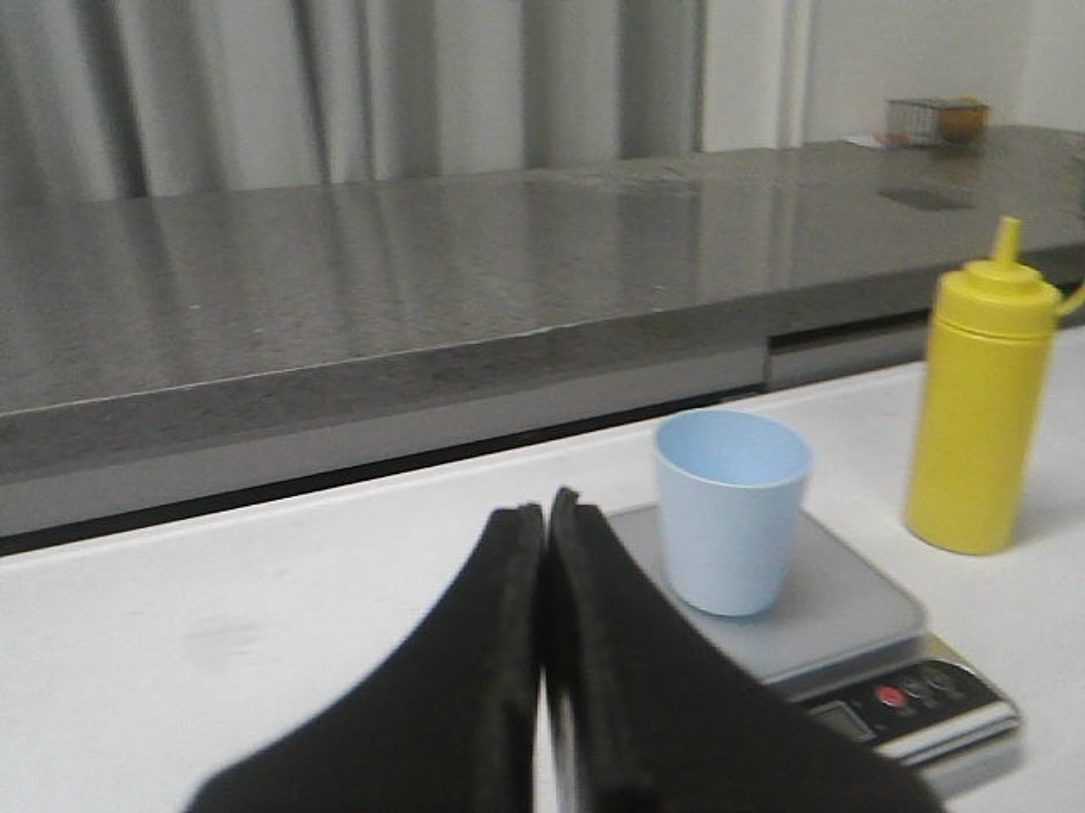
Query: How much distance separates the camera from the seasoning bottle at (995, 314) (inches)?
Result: Approximately 18.6 inches.
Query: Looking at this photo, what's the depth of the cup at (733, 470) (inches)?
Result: Looks like 17.4 inches.
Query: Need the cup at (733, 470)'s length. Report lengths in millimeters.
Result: 101 millimeters, roughly.
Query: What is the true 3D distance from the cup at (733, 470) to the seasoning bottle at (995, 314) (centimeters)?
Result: approx 17.8 centimeters
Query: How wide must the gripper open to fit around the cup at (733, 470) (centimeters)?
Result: Close to 6.4 centimeters.
